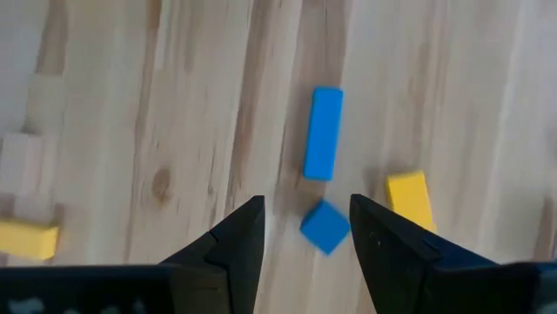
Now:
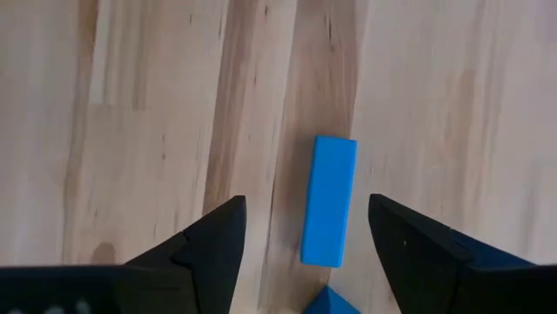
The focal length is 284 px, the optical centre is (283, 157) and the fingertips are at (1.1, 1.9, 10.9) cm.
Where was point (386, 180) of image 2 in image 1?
[365, 120]
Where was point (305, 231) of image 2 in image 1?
[306, 158]
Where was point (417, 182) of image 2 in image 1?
[387, 122]
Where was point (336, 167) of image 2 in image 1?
[328, 108]
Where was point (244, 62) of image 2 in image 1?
[264, 39]
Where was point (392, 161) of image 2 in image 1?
[370, 107]
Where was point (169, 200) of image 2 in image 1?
[209, 135]
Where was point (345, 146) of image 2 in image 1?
[335, 97]
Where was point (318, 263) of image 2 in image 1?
[316, 176]
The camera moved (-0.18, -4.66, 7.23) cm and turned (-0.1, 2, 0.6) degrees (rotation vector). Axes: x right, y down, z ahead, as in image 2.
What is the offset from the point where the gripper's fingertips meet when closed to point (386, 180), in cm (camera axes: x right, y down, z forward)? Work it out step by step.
Same point in image 1: (365, 120)
Lens distortion: small
Without the rotation = (365, 120) rotated by (0.1, -2, -0.6) degrees = (354, 119)
Shift in y = 119 − 180 = -61 px
Pixels from centre = 119 − 157 = -38 px
Depth = (focal length × move down − pixels from centre × move ahead) / shift = (284 × (-4.66) − (-38) × 7.23) / (-61) = (-1323.44 − (-274.74)) / (-61) = -1048.7 / (-61) = 17.2 cm
Right of the camera = (x − centre x) × depth / focal length = (386 − 283) × 17.2 / 284 = 6.2 cm
Down from the camera = (y − centre y) × depth / focal length = (180 − 157) × 17.2 / 284 = 1.4 cm
From the fingertips = (right, down, depth) − fingertips = (6.2, 1.4, 17.2) − (1.1, 1.9, 10.9) = (5.1, -0.5, 6.3) cm
Between the fingers? no
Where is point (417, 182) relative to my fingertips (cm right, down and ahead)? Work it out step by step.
Same point in image 1: (387, 122)
Lens distortion: small
Without the rotation = (387, 122) rotated by (0.1, -2, -0.6) degrees = (376, 121)
Shift in y = 121 − 182 = -61 px
Pixels from centre = 121 − 157 = -36 px
Depth = (focal length × move down − pixels from centre × move ahead) / shift = (284 × (-4.66) − (-36) × 7.23) / (-61) = (-1323.44 − (-260.28)) / (-61) = -1063.16 / (-61) = 17.4 cm
Right of the camera = (x − centre x) × depth / focal length = (417 − 283) × 17.4 / 284 = 8.2 cm
Down from the camera = (y − centre y) × depth / focal length = (182 − 157) × 17.4 / 284 = 1.5 cm
From the fingertips = (right, down, depth) − fingertips = (8.2, 1.5, 17.4) − (1.1, 1.9, 10.9) = (7.1, -0.4, 6.5) cm
Between the fingers? no
